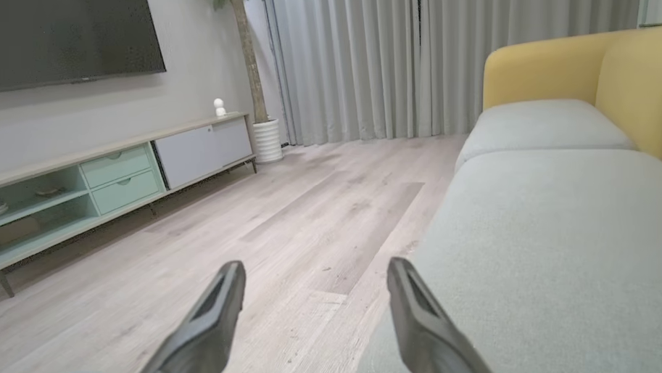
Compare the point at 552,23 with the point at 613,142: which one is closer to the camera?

the point at 613,142

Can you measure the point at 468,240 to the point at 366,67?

299 centimetres

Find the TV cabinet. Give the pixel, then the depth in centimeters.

85,185, 176 centimetres

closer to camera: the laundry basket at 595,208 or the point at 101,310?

no laundry basket in view

